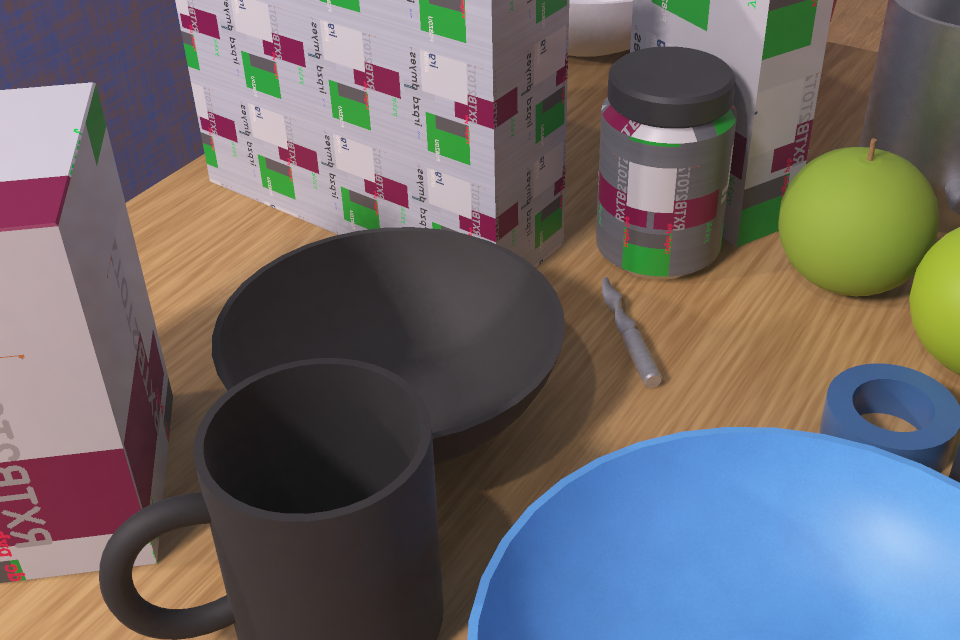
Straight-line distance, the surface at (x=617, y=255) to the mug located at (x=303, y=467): 217 millimeters.
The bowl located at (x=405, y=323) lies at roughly 531 millimeters from the camera.
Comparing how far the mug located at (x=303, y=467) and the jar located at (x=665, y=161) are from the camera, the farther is the jar.
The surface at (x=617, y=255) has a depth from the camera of 566 millimeters.
